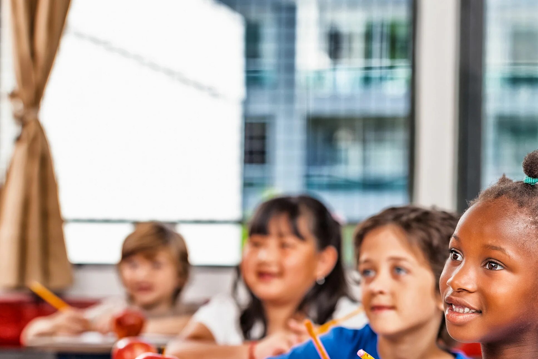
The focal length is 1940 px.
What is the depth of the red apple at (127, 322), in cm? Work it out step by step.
Edge pixels: (112, 323), (144, 323)
True span: about 5.7 cm
Apparent span = 144 - 112 = 32 px
Distance = focal length * true span / apparent span = 1940 * 5.7 / 32 = 345.6 cm
